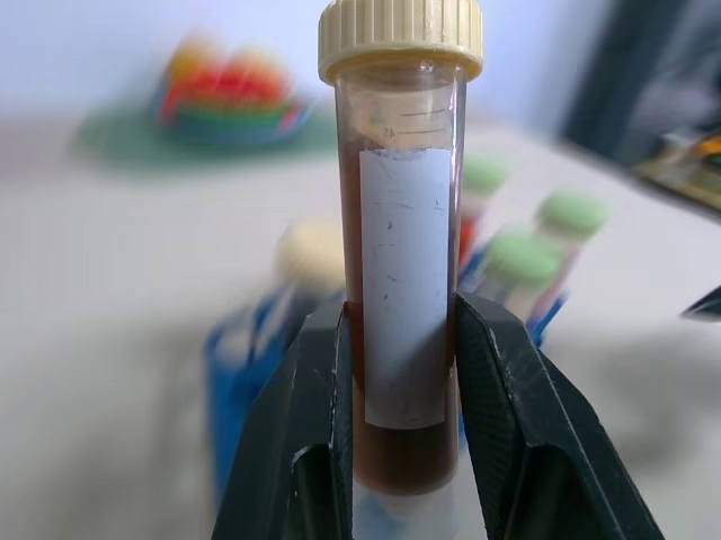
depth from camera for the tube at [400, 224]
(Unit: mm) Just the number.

82

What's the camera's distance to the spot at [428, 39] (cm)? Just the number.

7.5

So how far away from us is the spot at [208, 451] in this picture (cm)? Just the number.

23.2

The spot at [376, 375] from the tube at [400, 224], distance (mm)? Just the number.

31

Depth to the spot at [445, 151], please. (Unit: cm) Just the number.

8.2

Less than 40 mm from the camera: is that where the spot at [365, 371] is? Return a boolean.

false

